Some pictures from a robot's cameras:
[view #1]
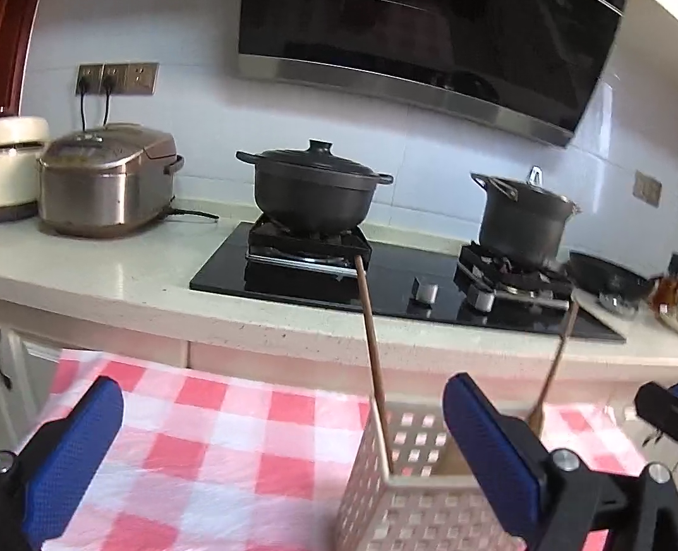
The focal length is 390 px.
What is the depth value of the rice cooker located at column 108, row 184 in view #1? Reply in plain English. The camera is separated from the rice cooker located at column 108, row 184 in view #1 by 59.9 cm.
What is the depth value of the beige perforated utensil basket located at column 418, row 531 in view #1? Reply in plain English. The depth of the beige perforated utensil basket located at column 418, row 531 in view #1 is 20.6 cm.
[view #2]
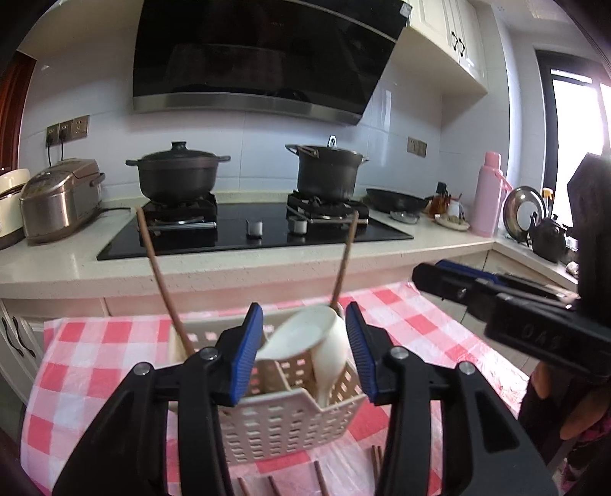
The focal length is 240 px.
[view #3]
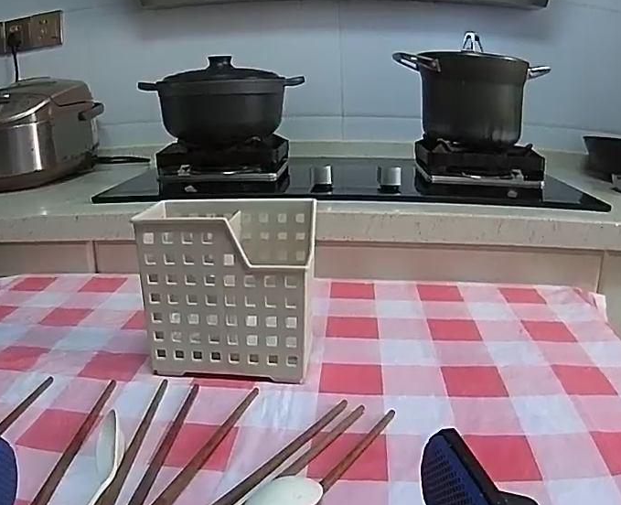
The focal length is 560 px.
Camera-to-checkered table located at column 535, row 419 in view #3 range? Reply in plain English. Measured from the camera, the checkered table located at column 535, row 419 in view #3 is 42.4 cm away.
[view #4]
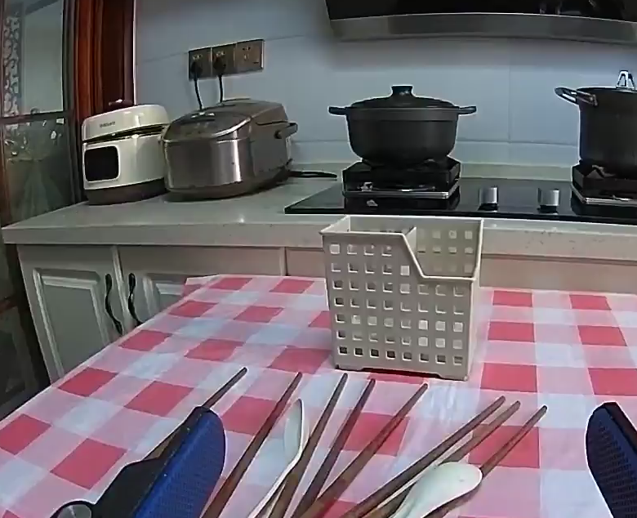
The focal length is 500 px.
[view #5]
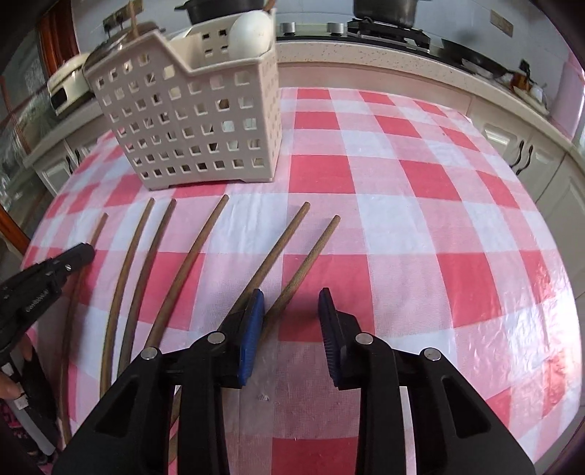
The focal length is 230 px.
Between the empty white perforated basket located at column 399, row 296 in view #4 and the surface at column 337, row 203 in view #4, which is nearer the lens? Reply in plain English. Of the empty white perforated basket located at column 399, row 296 in view #4 and the surface at column 337, row 203 in view #4, the one nearer the lens is the empty white perforated basket located at column 399, row 296 in view #4.
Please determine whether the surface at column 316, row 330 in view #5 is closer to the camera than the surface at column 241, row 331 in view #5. no
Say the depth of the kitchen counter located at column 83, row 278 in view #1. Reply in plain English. The kitchen counter located at column 83, row 278 in view #1 is at a depth of 46.7 cm.
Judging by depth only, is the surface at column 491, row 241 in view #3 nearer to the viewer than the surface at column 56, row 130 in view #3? yes
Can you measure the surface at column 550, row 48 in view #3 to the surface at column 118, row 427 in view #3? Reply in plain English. The actual distance between the surface at column 550, row 48 in view #3 and the surface at column 118, row 427 in view #3 is close to 124.5 cm.
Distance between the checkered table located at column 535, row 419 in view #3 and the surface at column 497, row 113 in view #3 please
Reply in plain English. distance from the checkered table located at column 535, row 419 in view #3 to the surface at column 497, row 113 in view #3 is roughly 62.2 cm
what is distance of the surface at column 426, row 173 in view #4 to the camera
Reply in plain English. The distance between the camera and the surface at column 426, row 173 in view #4 comes out to 94.0 cm.
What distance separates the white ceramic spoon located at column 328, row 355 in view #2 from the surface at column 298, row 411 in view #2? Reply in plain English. The white ceramic spoon located at column 328, row 355 in view #2 and the surface at column 298, row 411 in view #2 are 5.9 cm apart.
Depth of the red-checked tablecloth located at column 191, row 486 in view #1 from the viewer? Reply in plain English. From the look of it, the red-checked tablecloth located at column 191, row 486 in view #1 is 30.5 cm from the camera.
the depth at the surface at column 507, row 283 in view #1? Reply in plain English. The distance from the camera to the surface at column 507, row 283 in view #1 is 71.6 cm.
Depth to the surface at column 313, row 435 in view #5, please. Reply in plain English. The distance between the camera and the surface at column 313, row 435 in view #5 comes out to 8.6 cm.
